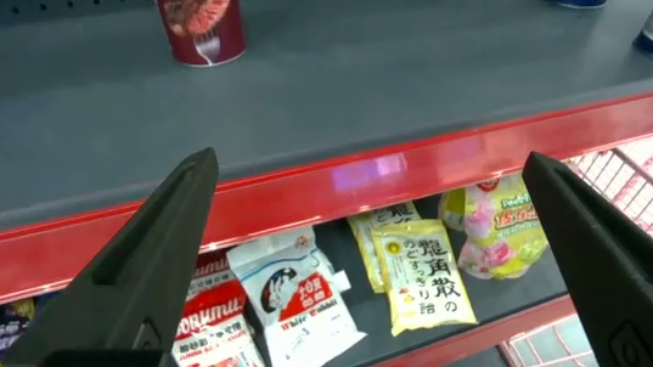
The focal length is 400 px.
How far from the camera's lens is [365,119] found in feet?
0.91

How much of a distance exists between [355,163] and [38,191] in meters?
0.19

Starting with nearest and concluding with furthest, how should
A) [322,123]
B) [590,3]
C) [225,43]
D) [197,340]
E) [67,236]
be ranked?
[67,236]
[322,123]
[225,43]
[590,3]
[197,340]

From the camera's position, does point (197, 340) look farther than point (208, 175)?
Yes

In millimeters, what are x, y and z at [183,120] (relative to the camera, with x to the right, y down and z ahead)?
(-102, -45, 289)

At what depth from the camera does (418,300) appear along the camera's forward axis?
1.999 ft

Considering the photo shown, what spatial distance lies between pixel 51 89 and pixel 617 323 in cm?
39.1

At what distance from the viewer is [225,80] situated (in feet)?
1.07

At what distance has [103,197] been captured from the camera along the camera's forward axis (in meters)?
0.23

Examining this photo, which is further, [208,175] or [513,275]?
[513,275]

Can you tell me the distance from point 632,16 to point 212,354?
2.120 ft

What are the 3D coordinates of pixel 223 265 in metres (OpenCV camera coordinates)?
(-0.170, 0.136, 0.671)

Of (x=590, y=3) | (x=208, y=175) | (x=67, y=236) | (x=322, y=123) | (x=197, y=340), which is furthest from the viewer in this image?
(x=197, y=340)

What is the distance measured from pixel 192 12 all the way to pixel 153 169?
0.14 metres

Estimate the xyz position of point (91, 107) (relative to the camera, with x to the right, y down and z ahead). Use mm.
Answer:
(-176, -57, 308)

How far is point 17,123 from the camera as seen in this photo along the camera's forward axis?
0.976ft

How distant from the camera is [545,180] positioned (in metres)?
0.11

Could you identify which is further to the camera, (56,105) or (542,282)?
(542,282)

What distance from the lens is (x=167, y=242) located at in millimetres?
93

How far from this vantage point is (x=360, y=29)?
15.29 inches

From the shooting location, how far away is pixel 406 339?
0.59 m

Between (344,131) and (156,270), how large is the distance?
0.640 ft

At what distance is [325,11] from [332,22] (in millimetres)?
31
